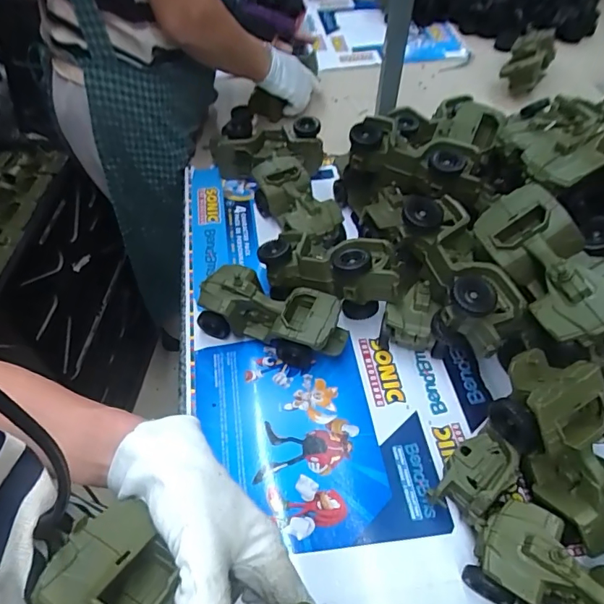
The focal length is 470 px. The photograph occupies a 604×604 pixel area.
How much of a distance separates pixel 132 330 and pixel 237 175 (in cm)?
59.6

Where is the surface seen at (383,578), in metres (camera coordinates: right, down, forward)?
(0.078, 0.267, 0.453)

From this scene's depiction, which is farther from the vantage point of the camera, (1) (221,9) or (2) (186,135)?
(2) (186,135)

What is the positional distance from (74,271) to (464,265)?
30.26 inches

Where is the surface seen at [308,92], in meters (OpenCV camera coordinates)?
(0.011, -0.404, 0.930)

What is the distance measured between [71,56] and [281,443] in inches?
24.29

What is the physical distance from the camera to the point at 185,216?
0.765 metres

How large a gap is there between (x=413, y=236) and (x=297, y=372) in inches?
8.45

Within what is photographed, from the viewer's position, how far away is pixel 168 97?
2.393 feet

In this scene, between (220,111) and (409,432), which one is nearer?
(409,432)

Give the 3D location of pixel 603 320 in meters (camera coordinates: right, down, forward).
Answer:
(0.257, 0.017, 0.421)

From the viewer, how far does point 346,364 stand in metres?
0.599

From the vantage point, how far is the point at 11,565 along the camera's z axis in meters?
0.243

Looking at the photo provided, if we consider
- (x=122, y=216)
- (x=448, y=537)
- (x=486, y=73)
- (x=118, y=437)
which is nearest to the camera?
(x=118, y=437)

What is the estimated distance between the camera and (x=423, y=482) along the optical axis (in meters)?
0.510

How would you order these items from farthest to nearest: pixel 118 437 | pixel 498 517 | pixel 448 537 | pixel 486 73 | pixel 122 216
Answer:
pixel 486 73
pixel 122 216
pixel 448 537
pixel 498 517
pixel 118 437

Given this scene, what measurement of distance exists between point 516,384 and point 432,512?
0.526 ft

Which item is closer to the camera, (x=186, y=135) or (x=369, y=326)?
(x=369, y=326)

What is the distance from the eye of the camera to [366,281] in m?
0.555

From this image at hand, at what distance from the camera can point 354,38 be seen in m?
1.309

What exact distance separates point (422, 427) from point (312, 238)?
286 mm

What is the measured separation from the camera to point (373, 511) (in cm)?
49.0

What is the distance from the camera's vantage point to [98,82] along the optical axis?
684mm
